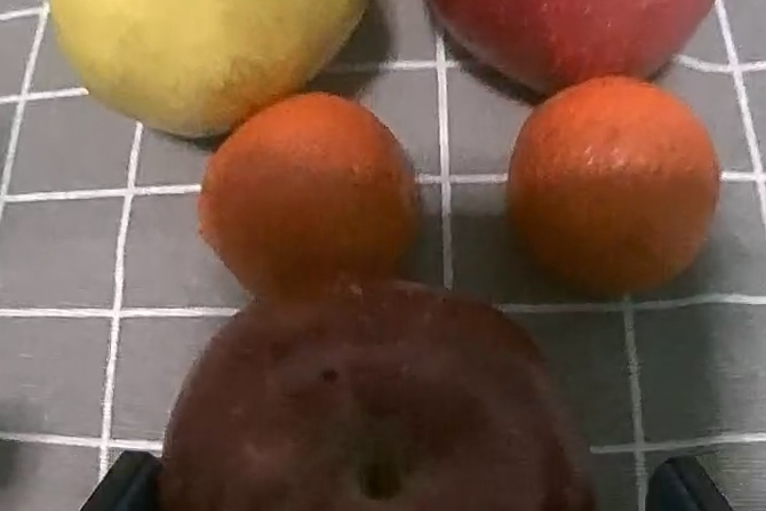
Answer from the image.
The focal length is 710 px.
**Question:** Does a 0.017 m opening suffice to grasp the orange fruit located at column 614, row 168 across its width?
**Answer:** No

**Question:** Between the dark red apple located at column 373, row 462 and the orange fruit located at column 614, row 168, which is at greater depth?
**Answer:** The orange fruit

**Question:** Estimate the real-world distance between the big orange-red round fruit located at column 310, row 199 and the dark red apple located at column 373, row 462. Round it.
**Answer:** Approximately 0.05 m

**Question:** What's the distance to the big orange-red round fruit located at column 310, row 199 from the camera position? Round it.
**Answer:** Approximately 0.13 m

